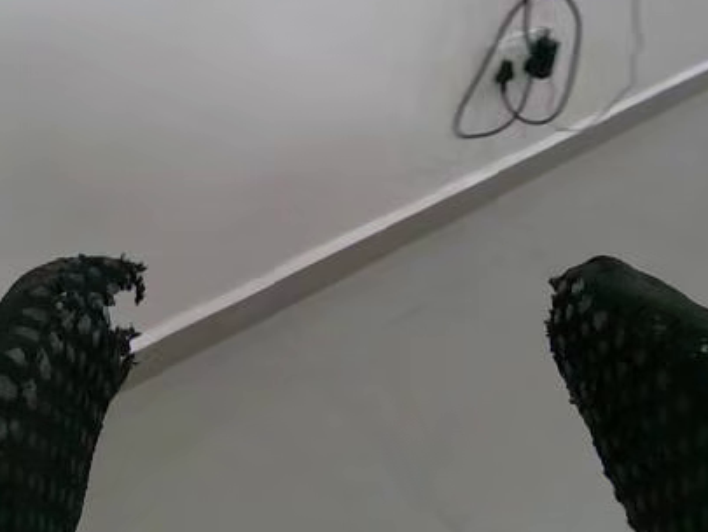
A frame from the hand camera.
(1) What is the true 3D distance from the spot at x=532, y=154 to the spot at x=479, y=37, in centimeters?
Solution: 35.5 cm.
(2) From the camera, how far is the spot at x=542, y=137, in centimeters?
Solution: 137.2 cm.
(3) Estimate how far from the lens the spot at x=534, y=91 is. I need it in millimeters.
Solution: 1271 mm.
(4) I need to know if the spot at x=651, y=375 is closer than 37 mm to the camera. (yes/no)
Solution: No.
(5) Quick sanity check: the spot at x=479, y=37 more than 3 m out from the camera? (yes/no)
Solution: No.
